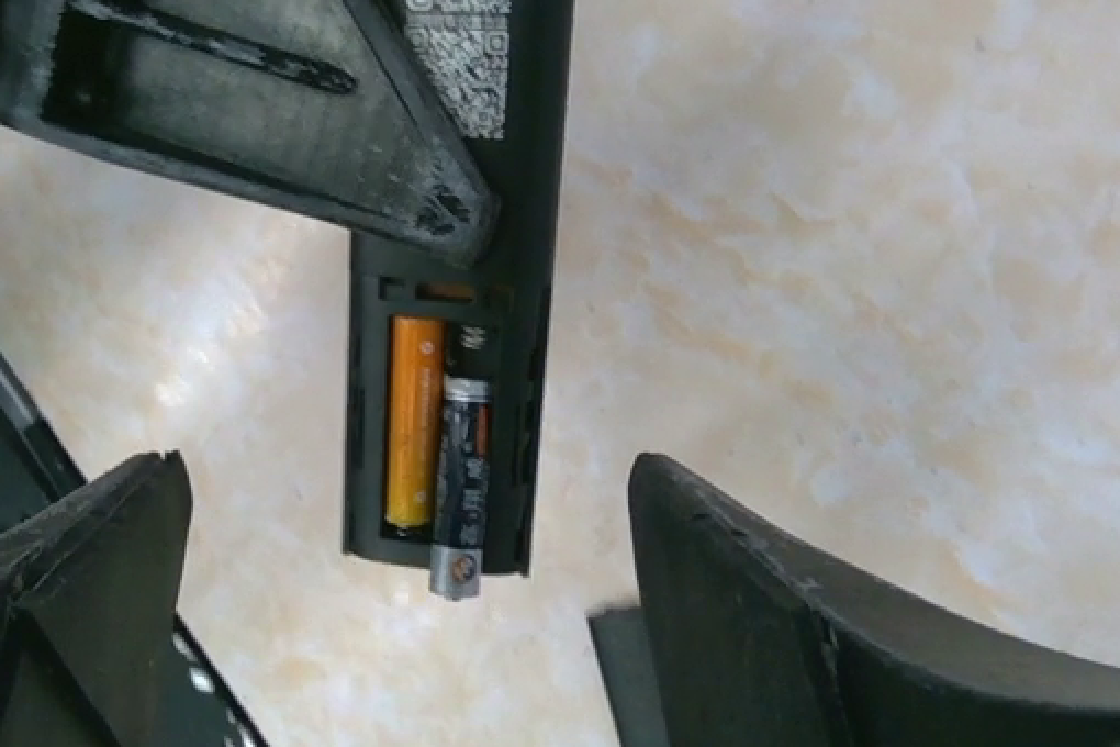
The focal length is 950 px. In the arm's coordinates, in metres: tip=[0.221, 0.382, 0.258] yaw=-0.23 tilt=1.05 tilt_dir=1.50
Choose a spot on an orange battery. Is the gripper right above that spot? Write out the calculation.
Orange battery: pixel (416, 387)
Where the gripper would land: (453, 474)
Gap right in the picture ≈ -0.006 m
Gap up in the picture ≈ 0.016 m
Picture right, in the arm's axes = (cos(yaw), sin(yaw)) = (cos(-0.23), sin(-0.23)) = (0.974, -0.228)
Picture up, in the arm's axes = (-sin(yaw), cos(yaw)) = (0.228, 0.974)
Move = gap right × picture right + gap up × picture up = -0.006 × (0.974, -0.228) + 0.016 × (0.228, 0.974) = (-0.002, 0.017) m
Target = tip + move = (0.221, 0.382) + (-0.002, 0.017) = (0.219, 0.399) m
Length of the move = √((-0.002)² + 0.017²) = 0.017 m
Lined up (within 0.02 m)? 0.017 < 0.02, so yes
